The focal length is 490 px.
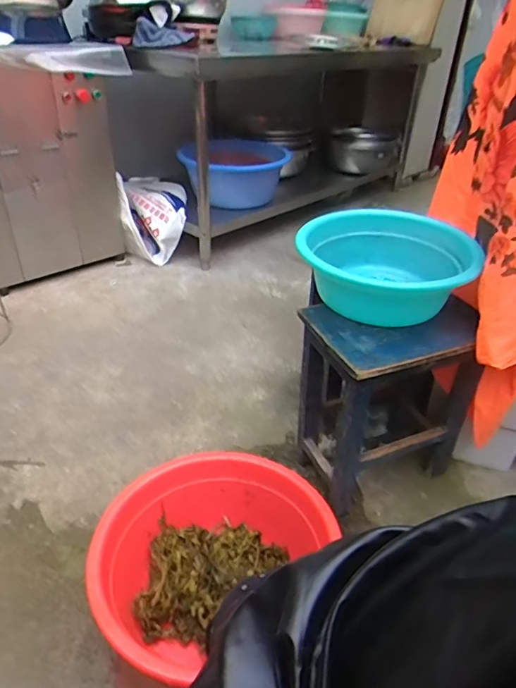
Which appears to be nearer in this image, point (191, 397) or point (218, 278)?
point (191, 397)

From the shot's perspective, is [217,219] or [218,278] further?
[217,219]

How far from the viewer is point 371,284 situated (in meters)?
0.817

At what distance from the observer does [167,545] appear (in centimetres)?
89.0

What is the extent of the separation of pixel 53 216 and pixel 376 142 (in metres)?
1.705

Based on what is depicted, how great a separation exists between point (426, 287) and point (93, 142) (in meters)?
1.422

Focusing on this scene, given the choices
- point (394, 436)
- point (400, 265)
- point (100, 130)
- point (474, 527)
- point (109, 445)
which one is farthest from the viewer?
point (100, 130)

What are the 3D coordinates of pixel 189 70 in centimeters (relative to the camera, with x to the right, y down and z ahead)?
(-22.6, -89.9, 161.0)

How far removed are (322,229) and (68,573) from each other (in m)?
0.838

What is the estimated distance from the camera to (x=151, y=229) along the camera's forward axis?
202.0cm

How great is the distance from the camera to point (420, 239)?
103.8 cm

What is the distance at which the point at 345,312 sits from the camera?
36.89 inches

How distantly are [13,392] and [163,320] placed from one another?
508mm

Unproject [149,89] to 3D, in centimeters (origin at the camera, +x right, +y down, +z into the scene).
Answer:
(-38.6, -90.0, 173.8)

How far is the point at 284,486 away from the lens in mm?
939

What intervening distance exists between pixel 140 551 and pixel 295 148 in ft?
6.665

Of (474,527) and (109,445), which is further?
(109,445)

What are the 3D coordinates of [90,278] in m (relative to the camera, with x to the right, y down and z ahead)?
(-0.636, -0.248, 1.862)

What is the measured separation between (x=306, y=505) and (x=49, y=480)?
58.4 cm

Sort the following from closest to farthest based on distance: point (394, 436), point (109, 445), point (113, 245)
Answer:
1. point (109, 445)
2. point (394, 436)
3. point (113, 245)

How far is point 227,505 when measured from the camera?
0.988 m

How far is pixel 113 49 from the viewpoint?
1.661m

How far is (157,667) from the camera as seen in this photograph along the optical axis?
0.657 meters
